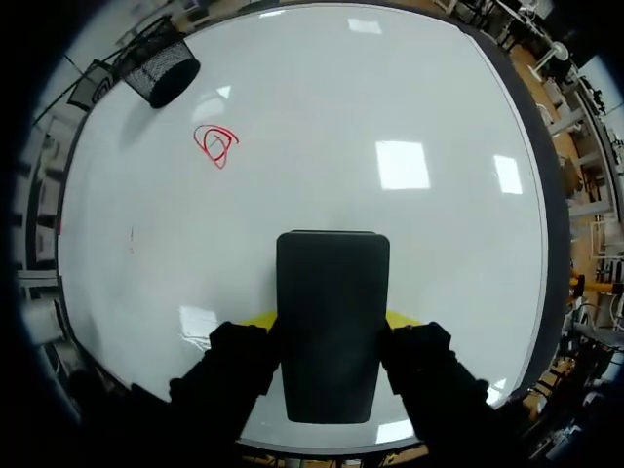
What is the distance between the camera and the spot at pixel (x=166, y=318)? Give it in centimetres. Just the number.
13.4
What is the Euclidean distance between the spot at pixel (x=350, y=129) and the eraser seen at (x=332, y=323)? Give it in centimetres. Just the number.
13.2
Estimate the real-world distance between the spot at pixel (x=437, y=237) and the spot at pixel (x=374, y=80). Give it in centimetres. Just the number.
14.6
the depth at the spot at pixel (x=387, y=104)? Give it in centimetres. Just the number.
14.1
please estimate depth for the eraser seen at (x=332, y=323)
Give it in centimetres. Just the number.
8.5
